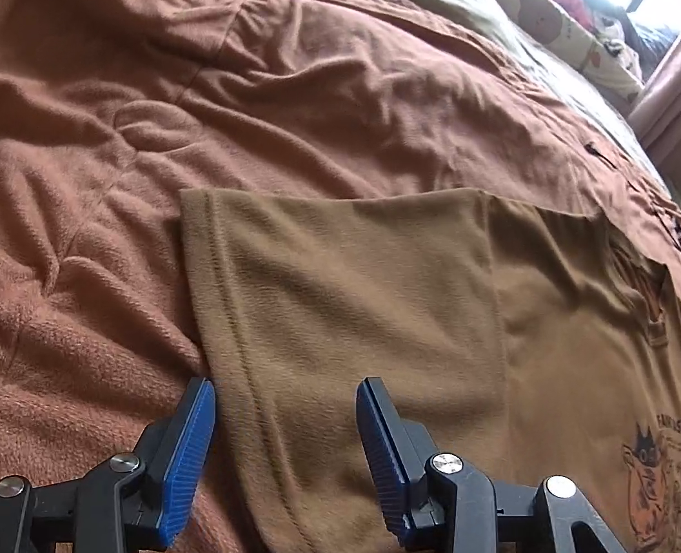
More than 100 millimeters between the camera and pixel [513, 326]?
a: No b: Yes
b: Yes
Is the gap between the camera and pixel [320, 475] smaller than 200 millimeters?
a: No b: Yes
b: Yes
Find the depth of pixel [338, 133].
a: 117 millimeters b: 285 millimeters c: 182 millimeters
b: 285 millimeters
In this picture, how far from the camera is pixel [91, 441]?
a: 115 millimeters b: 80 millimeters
a: 115 millimeters
